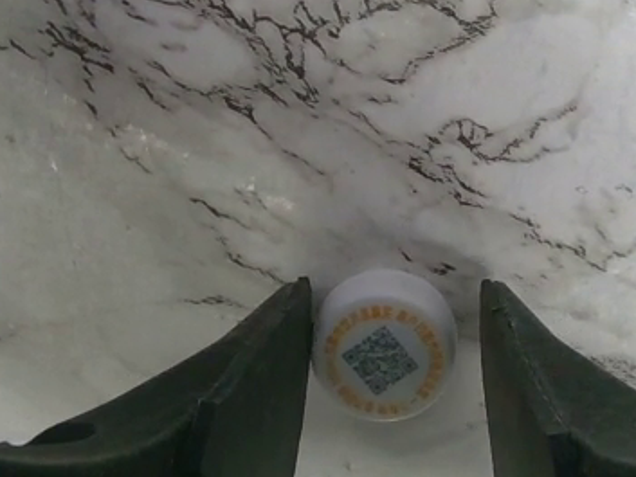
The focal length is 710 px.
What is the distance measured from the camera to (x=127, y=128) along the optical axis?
0.152 metres

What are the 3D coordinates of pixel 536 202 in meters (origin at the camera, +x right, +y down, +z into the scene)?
(0.045, -0.007, 0.141)

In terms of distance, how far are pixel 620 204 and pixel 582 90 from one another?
25mm

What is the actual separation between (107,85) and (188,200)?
2.8 cm

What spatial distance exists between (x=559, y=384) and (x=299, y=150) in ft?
0.255

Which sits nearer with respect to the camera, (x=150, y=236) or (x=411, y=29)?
(x=411, y=29)

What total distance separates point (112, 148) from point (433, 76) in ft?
0.224

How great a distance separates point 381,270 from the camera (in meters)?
0.151

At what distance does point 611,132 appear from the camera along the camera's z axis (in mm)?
134

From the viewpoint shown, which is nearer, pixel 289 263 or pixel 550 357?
pixel 550 357

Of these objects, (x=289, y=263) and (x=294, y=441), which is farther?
(x=289, y=263)

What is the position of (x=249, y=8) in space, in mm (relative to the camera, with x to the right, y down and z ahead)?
(-13, -45, 140)

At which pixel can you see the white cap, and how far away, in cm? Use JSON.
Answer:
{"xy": [386, 342], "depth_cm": 14.1}

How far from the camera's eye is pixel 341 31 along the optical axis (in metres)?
0.138

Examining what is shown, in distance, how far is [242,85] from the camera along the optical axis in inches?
5.70

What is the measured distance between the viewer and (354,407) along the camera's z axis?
0.145 metres

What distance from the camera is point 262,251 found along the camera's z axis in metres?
0.155

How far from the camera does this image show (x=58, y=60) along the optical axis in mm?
150
